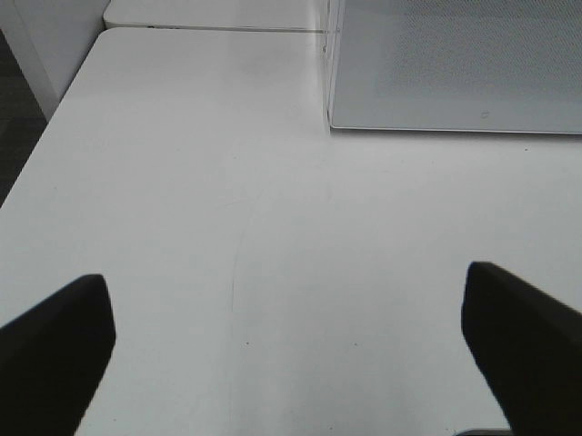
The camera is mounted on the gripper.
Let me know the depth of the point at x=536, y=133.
53.9 cm
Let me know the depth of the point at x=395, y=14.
42.8 cm
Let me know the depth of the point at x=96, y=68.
62.7 cm
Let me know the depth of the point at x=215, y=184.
48.8 cm
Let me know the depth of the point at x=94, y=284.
11.1 cm
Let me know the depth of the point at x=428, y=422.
33.6 cm
